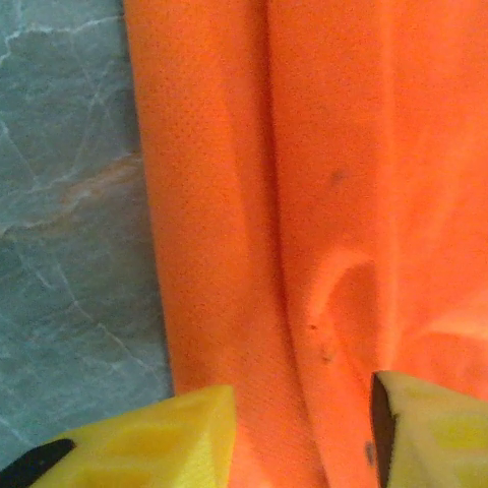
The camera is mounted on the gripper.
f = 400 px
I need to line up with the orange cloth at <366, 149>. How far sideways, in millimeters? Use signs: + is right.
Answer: +15
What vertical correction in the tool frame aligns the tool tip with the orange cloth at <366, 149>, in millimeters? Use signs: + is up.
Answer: +51
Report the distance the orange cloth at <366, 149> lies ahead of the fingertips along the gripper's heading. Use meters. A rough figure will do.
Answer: 0.03
